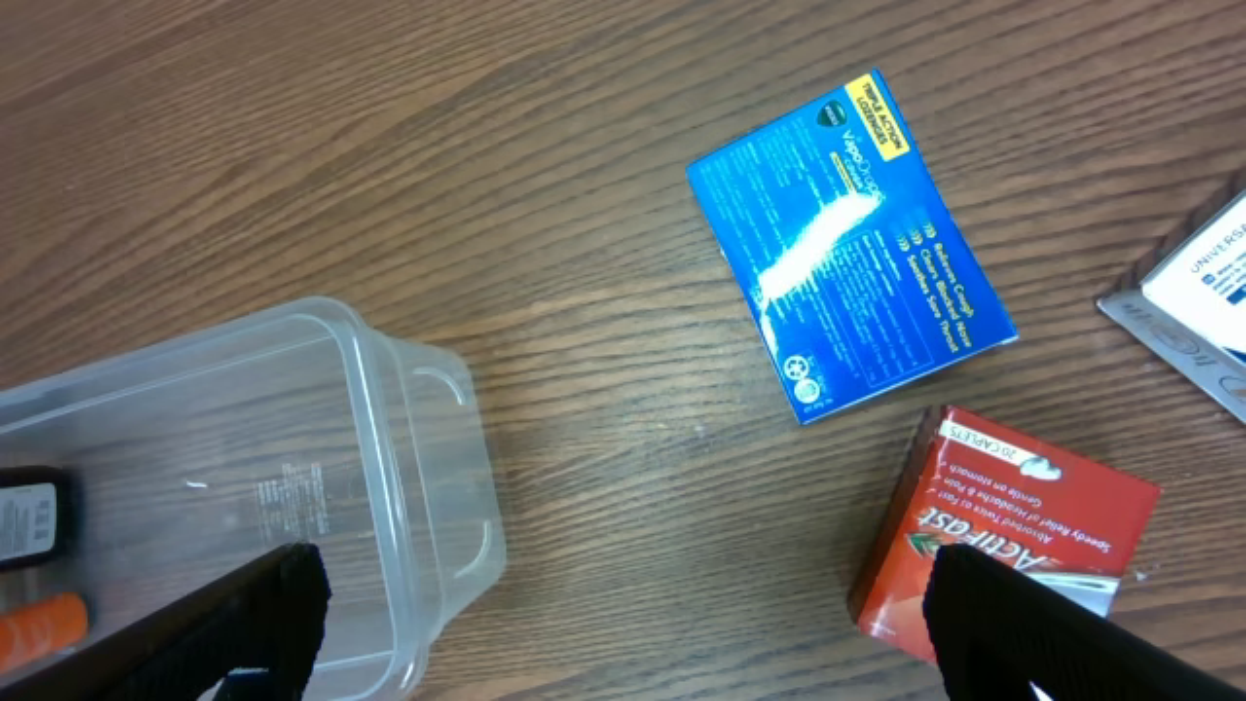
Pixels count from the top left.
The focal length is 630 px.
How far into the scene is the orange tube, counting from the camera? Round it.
34 cm

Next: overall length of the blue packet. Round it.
11 cm

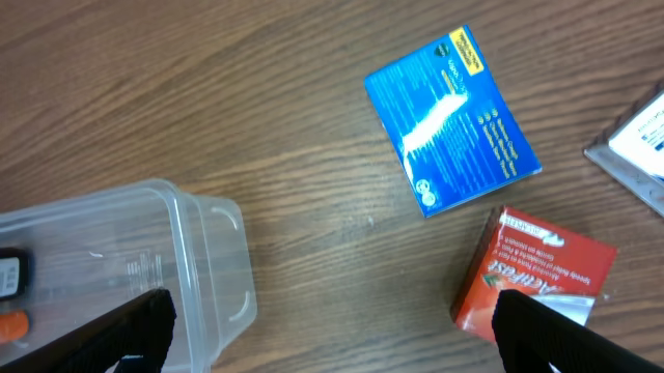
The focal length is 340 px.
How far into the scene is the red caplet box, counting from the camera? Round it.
21 cm

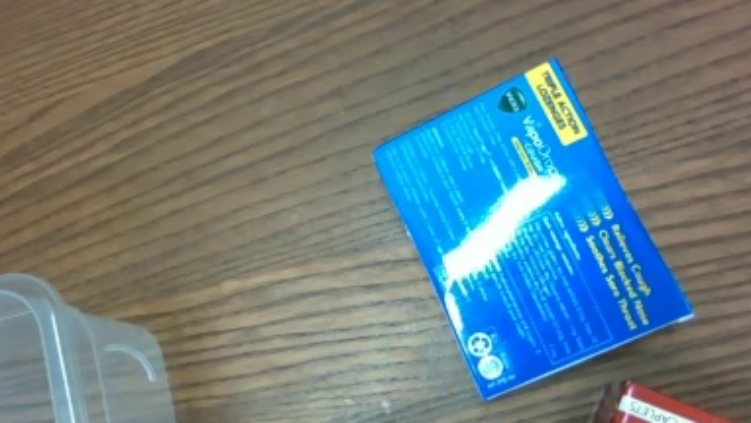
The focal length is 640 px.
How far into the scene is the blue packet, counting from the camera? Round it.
24 cm

